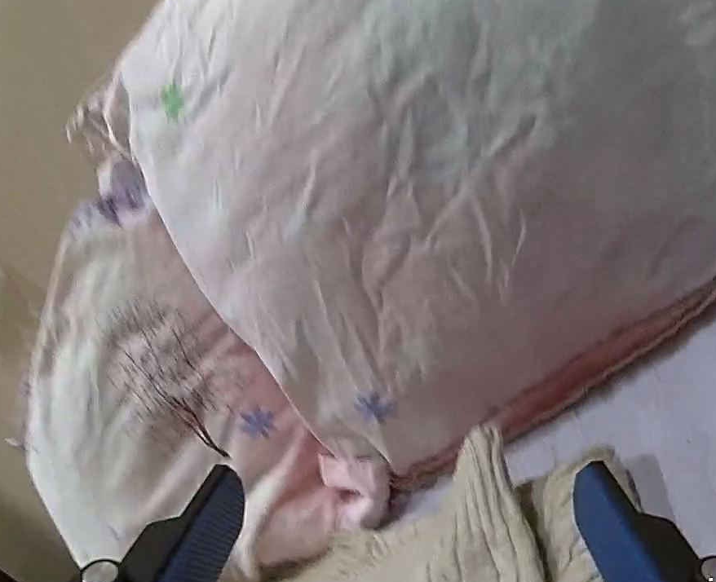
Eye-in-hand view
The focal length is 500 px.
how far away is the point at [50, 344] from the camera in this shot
0.434 m
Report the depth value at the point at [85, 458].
0.430 m
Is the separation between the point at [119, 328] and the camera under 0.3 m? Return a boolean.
false
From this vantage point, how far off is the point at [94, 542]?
0.439 m
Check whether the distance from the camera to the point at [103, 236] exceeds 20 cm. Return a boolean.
true
